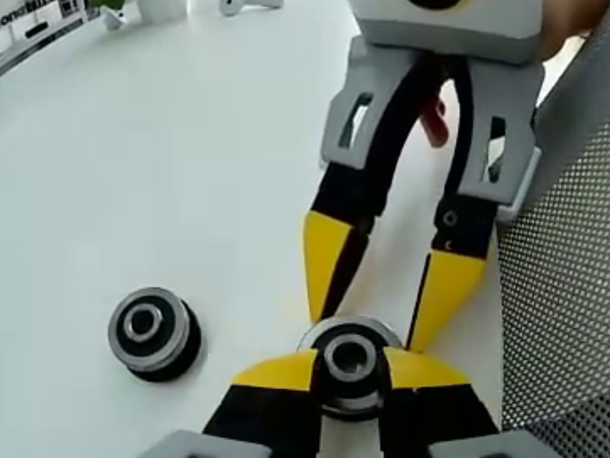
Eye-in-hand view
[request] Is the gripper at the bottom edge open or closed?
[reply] Its yellow-tipped fingers are partly open, on either side of a round part.
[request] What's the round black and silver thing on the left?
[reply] A small wheel or roller
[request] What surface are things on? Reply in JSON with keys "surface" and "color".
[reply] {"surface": "smooth tabletop", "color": "white"}
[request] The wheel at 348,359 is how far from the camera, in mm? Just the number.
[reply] 133
